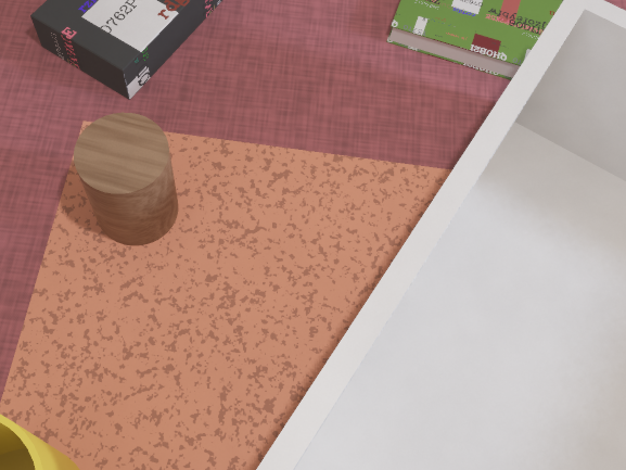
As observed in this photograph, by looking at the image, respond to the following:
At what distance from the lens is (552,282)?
48.1 centimetres

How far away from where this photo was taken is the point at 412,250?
13.83 inches

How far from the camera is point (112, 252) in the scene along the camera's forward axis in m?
0.46

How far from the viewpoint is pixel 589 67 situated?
0.46 m

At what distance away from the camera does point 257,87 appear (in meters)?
0.53

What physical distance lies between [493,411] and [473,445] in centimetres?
2.4

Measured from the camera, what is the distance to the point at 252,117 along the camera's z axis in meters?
0.52

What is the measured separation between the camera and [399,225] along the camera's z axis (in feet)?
1.61

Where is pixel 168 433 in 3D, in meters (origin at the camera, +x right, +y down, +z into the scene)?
(-0.086, 0.118, 0.419)

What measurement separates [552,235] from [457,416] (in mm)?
145

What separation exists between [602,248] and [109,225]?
12.92 inches

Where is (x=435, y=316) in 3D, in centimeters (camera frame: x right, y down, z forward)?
(7.8, 5.2, 46.3)

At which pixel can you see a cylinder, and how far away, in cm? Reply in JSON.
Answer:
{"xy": [128, 177], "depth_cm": 40.5}

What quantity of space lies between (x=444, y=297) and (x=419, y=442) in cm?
9.4

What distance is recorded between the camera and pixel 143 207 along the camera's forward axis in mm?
423
